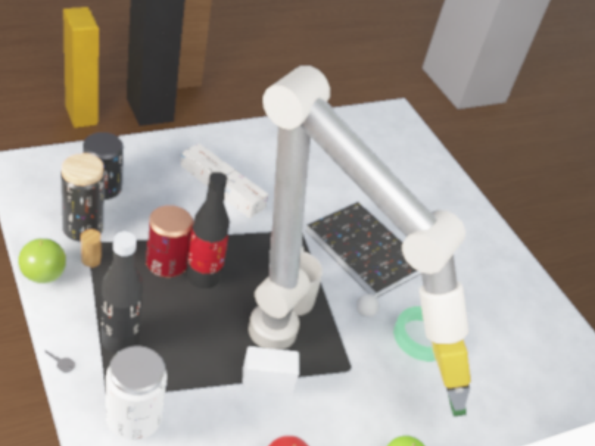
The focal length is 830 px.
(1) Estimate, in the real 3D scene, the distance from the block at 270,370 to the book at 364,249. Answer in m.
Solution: Roughly 0.37 m.
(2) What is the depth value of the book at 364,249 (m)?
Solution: Roughly 1.55 m.
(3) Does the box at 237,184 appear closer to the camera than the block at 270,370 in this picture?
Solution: No.
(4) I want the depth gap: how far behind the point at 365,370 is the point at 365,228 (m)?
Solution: Roughly 0.22 m.
